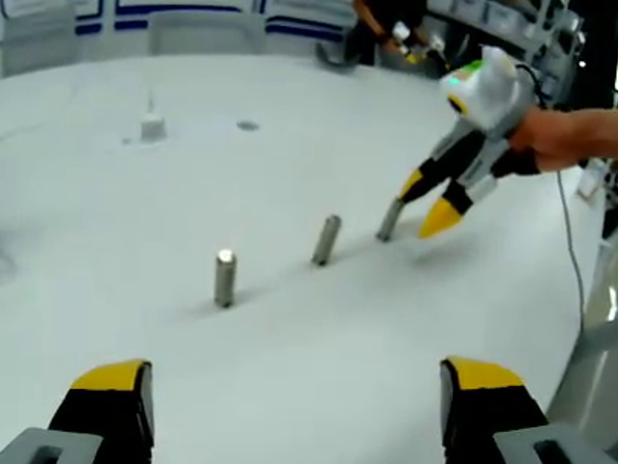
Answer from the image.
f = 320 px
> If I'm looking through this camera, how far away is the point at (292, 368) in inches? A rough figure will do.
9
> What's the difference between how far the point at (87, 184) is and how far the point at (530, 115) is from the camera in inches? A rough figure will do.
3
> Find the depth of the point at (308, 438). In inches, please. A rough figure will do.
8
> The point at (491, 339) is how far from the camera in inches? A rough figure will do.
12
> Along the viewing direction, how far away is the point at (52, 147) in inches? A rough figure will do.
14
